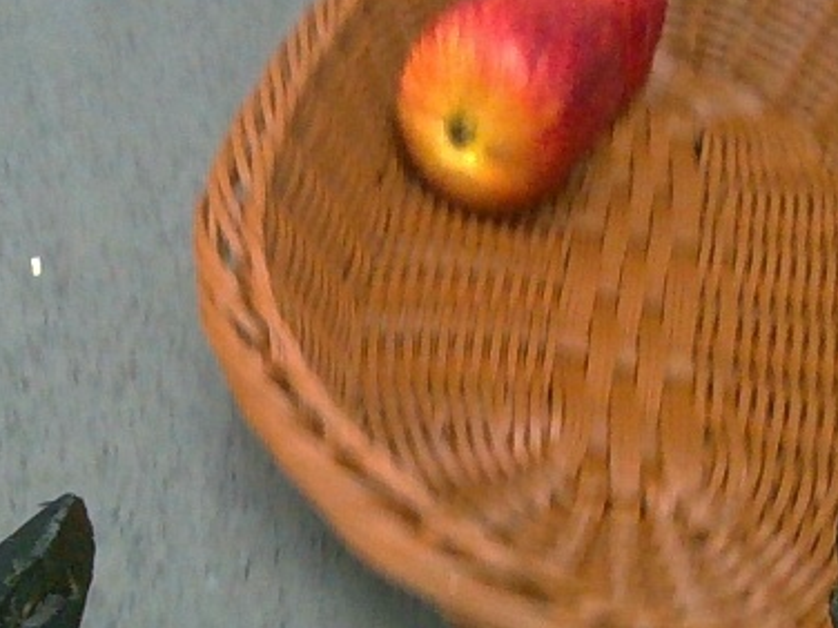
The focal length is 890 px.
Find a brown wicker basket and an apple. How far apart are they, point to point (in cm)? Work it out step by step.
Brown wicker basket: pixel (589, 419), depth: about 24.8 cm
Apple: pixel (511, 81), depth: about 26.3 cm
Offset across the image: about 10.0 cm
Depth offset = 26.3 - 24.8 = 1.5 cm
Distance = sqrt(offset across the image^2 + depth offset^2) = sqrt(10.0^2 + 1.5^2) = 10.1 cm
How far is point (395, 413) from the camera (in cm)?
24.1
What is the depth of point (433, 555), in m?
0.154
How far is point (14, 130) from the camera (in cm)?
33.3
